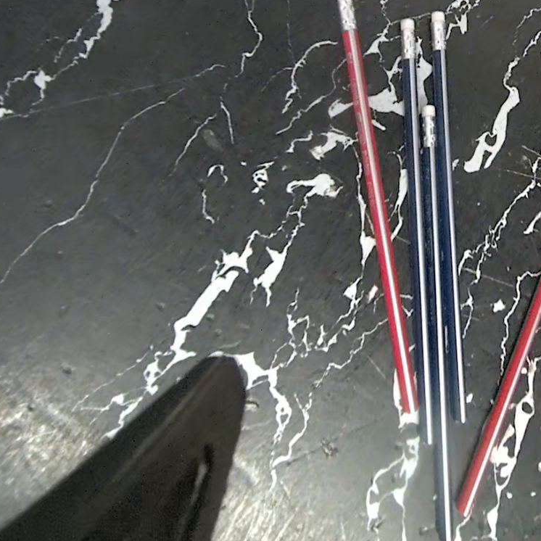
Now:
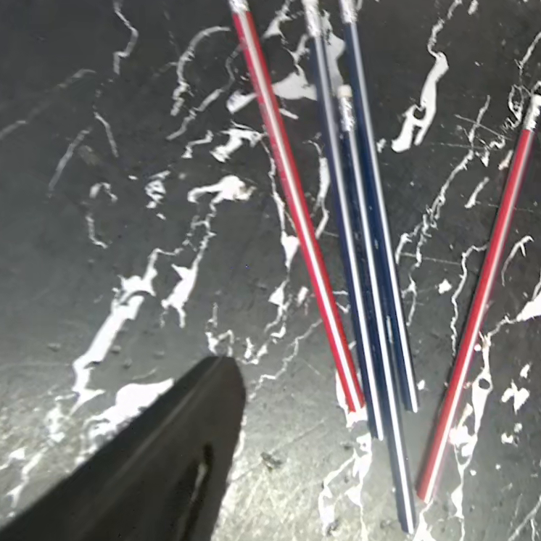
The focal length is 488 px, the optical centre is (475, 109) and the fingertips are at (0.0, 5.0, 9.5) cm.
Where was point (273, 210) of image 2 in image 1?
[356, 210]
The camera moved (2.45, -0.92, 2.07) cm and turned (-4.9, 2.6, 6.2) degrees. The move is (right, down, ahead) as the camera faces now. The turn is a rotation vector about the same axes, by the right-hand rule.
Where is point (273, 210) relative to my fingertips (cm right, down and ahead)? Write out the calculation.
Match in image 1: (356, 210)
Lens distortion: small
Corrected for the turn = (356, 210) rotated by (4.9, -2.6, -6.2) degrees = (344, 181)
Shift in x = 344 - 273 = 71 px
Pixels from centre = 344 - 475 = -131 px
Depth = (focal length × move right - pixels from centre × move ahead) / shift = (488 × 2.45 - (-131) × 2.07) / 71 = (1195.6 - (-271.17)) / 71 = 1466.77 / 71 = 20.7 cm
Right of the camera ≈ -8.6 cm
Down from the camera ≈ 4.0 cm
Offset = (right, down, depth) - fingertips = (-8.6, 4.0, 20.7) - (0.0, 5.0, 9.5) = (-8.6, -1.0, 11.2) cm
If I closed now, would that point be between the fingertips? no
